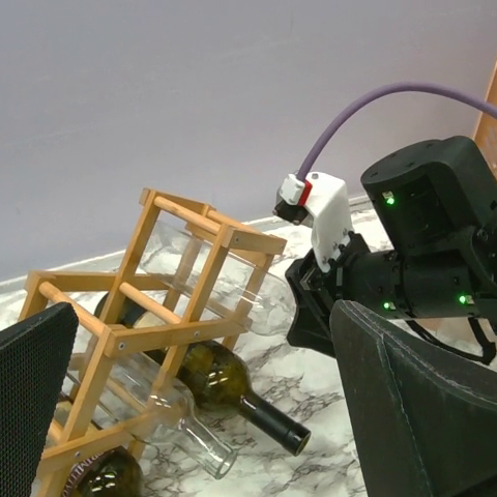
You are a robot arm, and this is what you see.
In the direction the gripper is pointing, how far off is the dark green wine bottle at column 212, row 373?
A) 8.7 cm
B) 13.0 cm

B) 13.0 cm

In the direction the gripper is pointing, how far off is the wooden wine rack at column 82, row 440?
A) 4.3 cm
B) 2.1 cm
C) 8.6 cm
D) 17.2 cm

A) 4.3 cm

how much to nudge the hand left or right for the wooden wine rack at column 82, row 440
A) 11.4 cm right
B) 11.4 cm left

B) 11.4 cm left

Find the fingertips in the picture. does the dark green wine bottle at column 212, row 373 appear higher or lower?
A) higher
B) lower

B) lower

